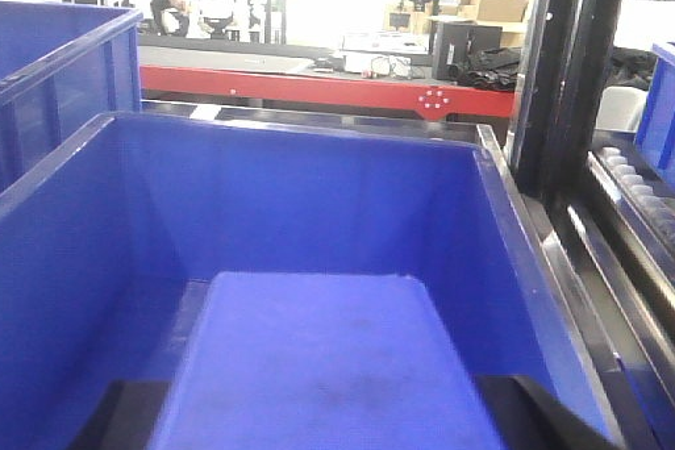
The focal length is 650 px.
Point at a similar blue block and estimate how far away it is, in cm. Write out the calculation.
Location: (325, 448)
Edge pixels: (155, 428), (494, 428)
Size in pixels = 494 − 155 = 339 px
Actual size ≈ 3.9 cm
Depth = focal length × actual size / size in pixels = 650 × 3.9 / 339 = 7.5 cm
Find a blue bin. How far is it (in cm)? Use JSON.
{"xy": [45, 66], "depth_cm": 70.8}
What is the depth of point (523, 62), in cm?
88.5
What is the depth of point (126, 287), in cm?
63.5
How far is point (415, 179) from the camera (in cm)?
60.4
